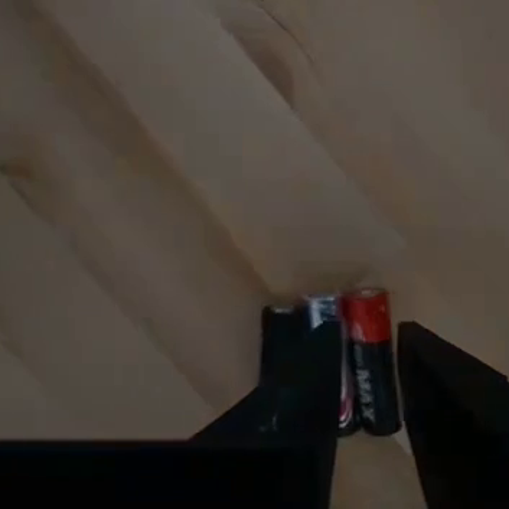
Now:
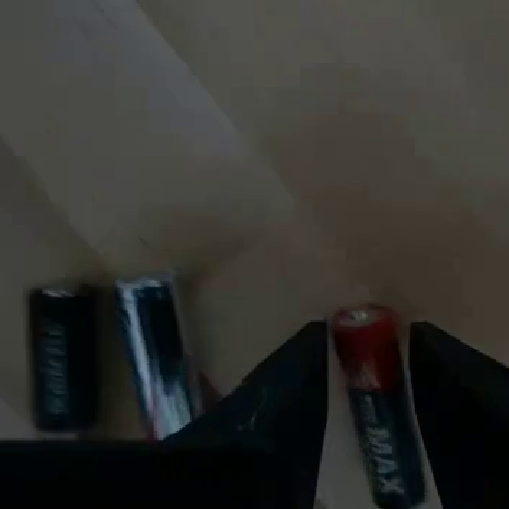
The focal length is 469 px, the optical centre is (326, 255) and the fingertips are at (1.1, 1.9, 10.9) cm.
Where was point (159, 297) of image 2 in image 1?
[332, 306]
